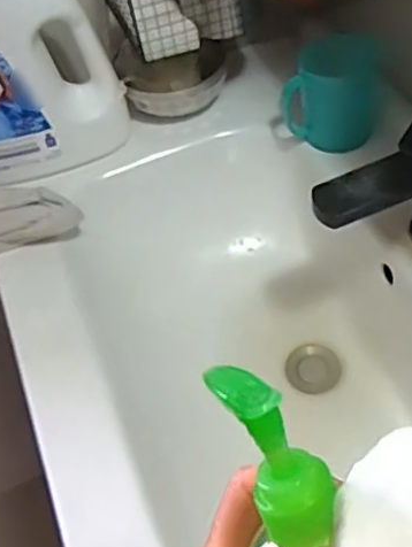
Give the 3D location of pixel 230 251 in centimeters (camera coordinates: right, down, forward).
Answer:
(2.9, -2.6, 79.6)

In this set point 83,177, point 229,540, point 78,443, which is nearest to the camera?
point 229,540

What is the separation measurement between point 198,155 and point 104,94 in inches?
4.85

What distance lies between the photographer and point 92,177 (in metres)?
0.766

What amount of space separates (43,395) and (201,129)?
0.377 m

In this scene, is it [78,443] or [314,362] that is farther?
[314,362]

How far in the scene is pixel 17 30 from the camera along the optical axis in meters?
0.682

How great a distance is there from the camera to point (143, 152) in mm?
811

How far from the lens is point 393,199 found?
56.9 cm

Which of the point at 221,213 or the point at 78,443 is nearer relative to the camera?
the point at 78,443

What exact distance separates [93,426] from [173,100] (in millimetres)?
370

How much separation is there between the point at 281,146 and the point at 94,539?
18.12 inches

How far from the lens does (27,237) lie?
2.358 feet

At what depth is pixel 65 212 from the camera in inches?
27.56

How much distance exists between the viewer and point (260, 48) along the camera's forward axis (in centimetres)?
91.4

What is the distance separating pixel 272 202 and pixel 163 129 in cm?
15.6

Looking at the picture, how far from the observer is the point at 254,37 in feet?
3.023

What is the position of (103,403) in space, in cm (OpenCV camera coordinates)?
(-8.6, 11.0, 60.4)

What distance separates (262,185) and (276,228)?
2.01 inches

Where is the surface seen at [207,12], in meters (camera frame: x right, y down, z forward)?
(0.002, -0.265, 0.701)

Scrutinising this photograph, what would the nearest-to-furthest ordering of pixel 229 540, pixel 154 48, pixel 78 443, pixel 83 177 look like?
pixel 229 540, pixel 78 443, pixel 154 48, pixel 83 177

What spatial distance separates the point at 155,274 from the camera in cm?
78.9

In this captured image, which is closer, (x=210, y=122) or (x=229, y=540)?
(x=229, y=540)
